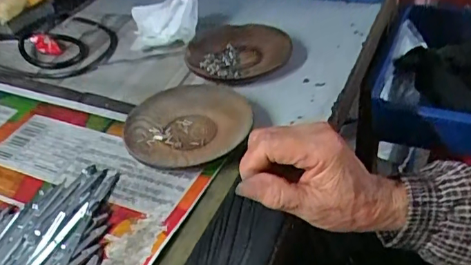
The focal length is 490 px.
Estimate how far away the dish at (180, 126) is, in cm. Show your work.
Edges: (123, 139), (253, 113)
Real span ≈ 12.2 cm
Apparent span = √((253 − 123)² + (139 − 113)²) = 133 px
Depth = focal length × real span / apparent span = 490 × 12.2 / 133 = 44.9 cm
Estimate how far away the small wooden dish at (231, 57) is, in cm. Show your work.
Edges: (184, 55), (291, 52)
Real span ≈ 11.7 cm
Apparent span = √((291 − 184)² + (55 − 52)²) = 107 px
Depth = focal length × real span / apparent span = 490 × 11.7 / 107 = 53.6 cm
